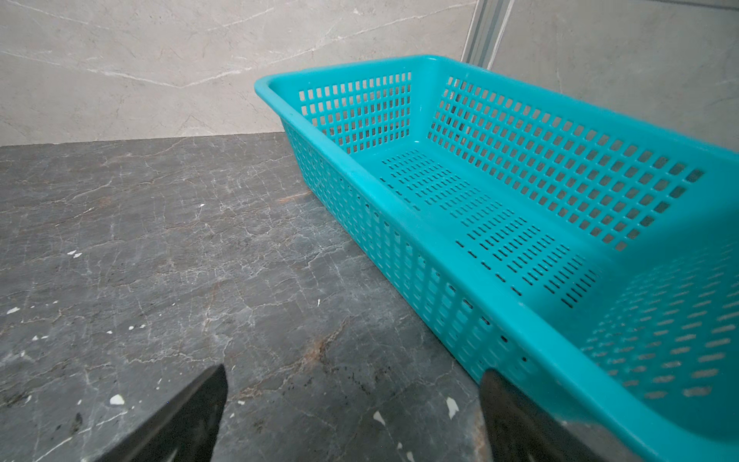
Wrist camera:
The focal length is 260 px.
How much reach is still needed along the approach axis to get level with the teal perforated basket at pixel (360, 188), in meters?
0.073
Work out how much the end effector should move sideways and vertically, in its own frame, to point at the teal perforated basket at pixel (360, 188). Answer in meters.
0.004 right / 0.044 up
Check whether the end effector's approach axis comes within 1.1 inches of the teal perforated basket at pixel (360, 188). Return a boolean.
False
